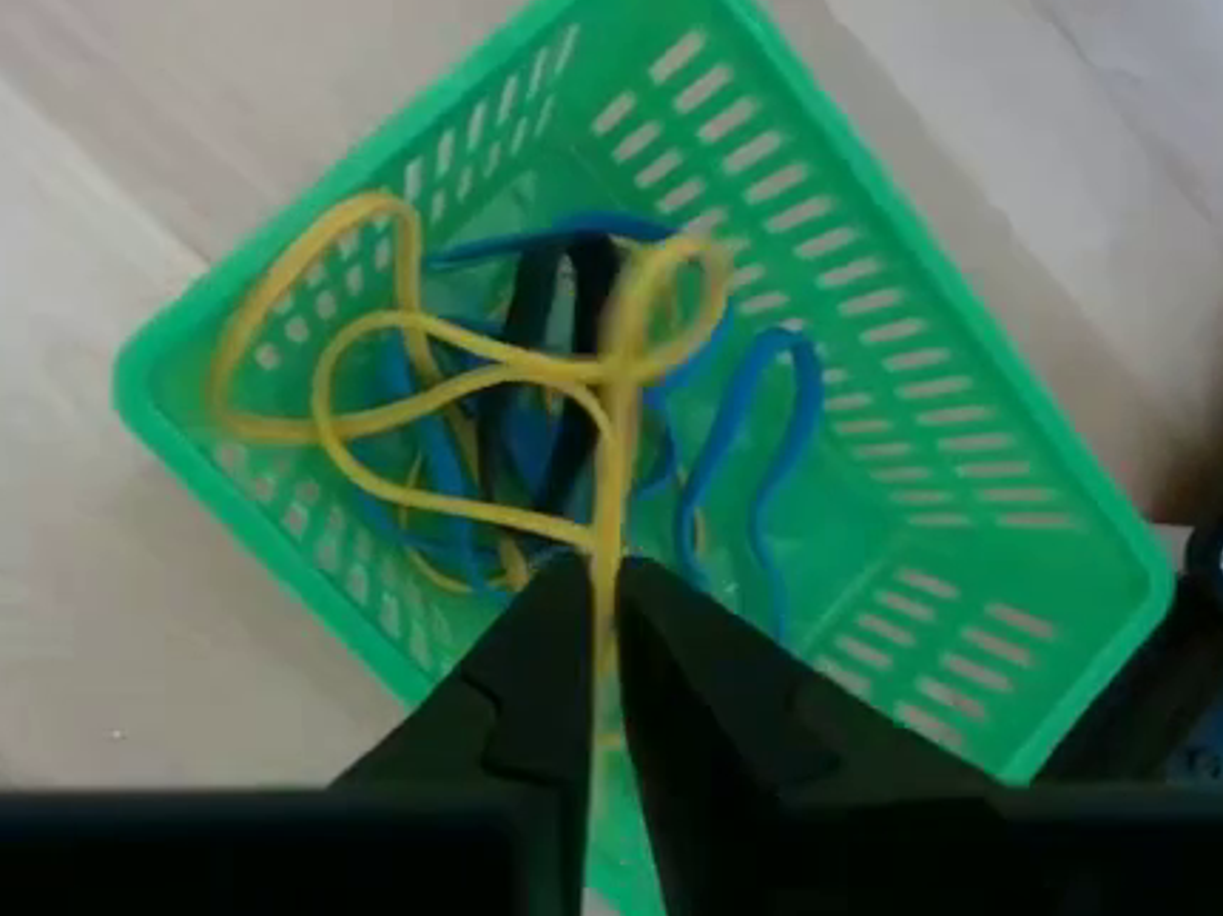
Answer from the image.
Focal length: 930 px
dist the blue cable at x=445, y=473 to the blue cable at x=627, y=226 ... 63 millimetres.
